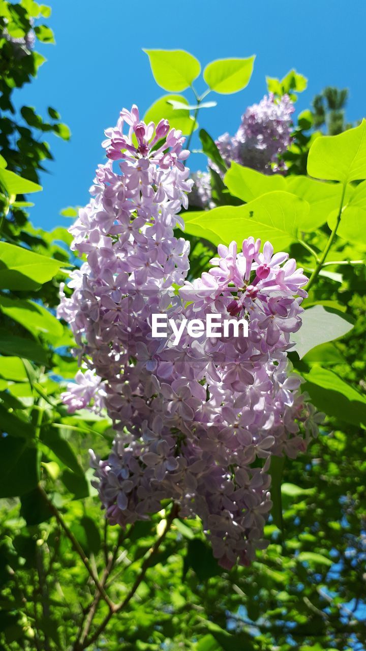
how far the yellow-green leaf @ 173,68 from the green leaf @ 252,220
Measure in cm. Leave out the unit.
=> 14.9
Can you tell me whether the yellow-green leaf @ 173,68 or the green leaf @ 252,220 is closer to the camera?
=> green leaf
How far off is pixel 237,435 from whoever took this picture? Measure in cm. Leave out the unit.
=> 31.1
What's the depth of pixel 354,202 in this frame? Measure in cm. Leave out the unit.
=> 34.7
